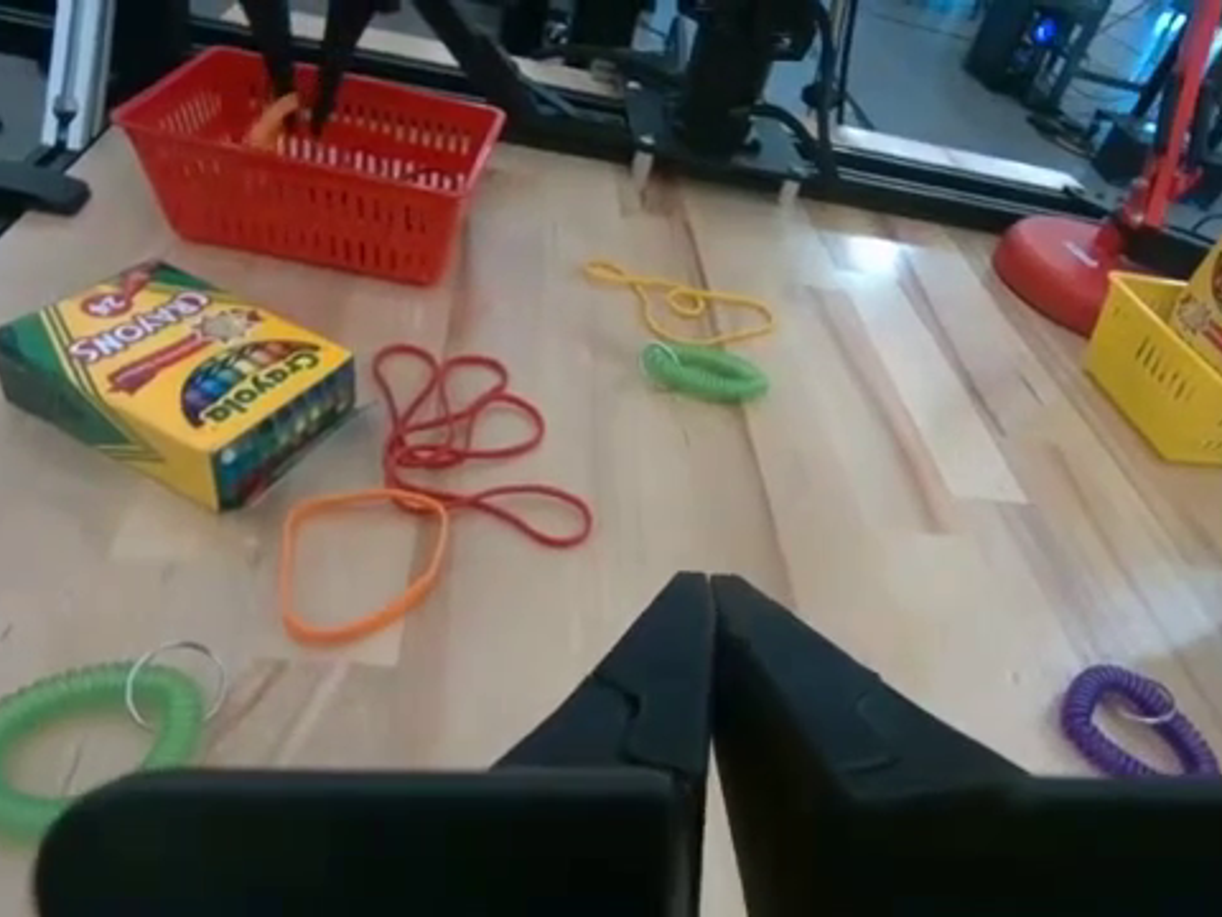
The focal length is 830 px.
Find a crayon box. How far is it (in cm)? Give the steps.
Location: (182, 380)
Opposite edges: (45, 308), (307, 444)
Size in pixels = sqrt((307 - 45)^2 + (444 - 308)^2) = 295 px
Real size: about 10.3 cm
Depth = focal length * real size / size in pixels = 830 * 10.3 / 295 = 29.0 cm
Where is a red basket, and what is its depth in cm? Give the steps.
Location: (347, 202)
Opposite edges: (118, 123), (466, 200)
Size in pixels = sqrt((466 - 118)^2 + (200 - 123)^2) = 356 px
Real size: about 14.7 cm
Depth = focal length * real size / size in pixels = 830 * 14.7 / 356 = 34.3 cm
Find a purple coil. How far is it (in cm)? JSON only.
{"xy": [1103, 683], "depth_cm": 30.0}
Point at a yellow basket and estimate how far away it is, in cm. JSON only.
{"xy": [1213, 421], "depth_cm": 41.4}
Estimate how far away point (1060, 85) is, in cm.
360.0
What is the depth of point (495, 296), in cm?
41.3
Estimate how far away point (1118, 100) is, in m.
3.515
